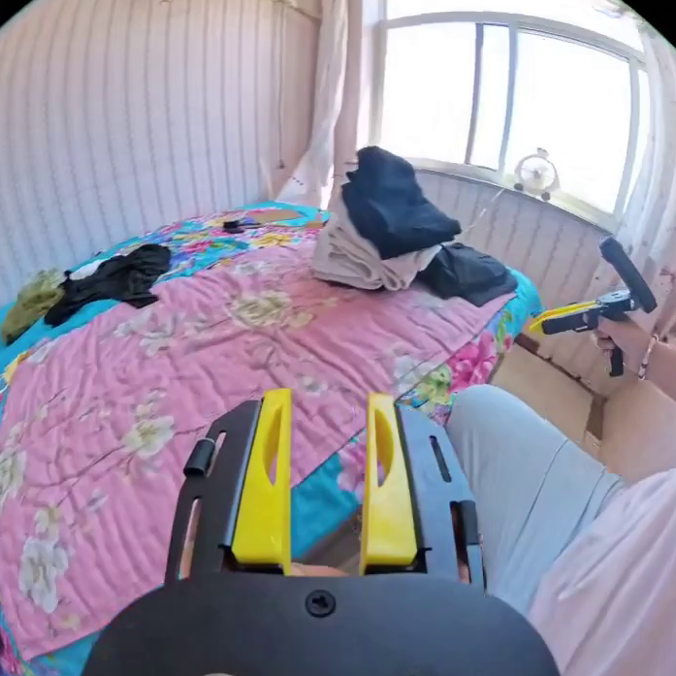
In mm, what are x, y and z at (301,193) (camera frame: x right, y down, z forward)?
(-319, -1326, 2335)

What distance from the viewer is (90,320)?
75.7cm

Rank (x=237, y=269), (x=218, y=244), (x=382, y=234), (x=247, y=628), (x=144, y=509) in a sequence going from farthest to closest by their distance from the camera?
(x=218, y=244) → (x=237, y=269) → (x=382, y=234) → (x=144, y=509) → (x=247, y=628)

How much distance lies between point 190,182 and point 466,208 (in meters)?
2.10

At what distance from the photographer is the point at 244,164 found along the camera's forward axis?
206.5cm

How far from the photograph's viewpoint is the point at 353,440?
45.7cm

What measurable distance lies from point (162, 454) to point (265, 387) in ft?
0.78

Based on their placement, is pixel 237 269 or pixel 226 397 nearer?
pixel 226 397

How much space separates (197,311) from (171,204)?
1678 millimetres

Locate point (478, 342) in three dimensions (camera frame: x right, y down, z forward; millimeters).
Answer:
(401, 2, 728)

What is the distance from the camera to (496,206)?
166.9 centimetres

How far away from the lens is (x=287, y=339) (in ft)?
2.18

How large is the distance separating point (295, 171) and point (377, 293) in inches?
79.60

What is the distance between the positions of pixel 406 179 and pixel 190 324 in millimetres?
774

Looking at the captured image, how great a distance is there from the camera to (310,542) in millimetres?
356

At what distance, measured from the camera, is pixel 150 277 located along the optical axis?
3.226 ft

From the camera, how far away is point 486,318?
0.81 meters

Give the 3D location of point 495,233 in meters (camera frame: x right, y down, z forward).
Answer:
(1.122, -0.796, 1.753)

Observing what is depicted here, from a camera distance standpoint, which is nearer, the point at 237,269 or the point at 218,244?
the point at 237,269

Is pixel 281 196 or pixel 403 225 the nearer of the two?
pixel 403 225

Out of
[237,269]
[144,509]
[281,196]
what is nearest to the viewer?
[144,509]

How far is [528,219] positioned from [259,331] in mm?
1898

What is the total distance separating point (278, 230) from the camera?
1.50 metres
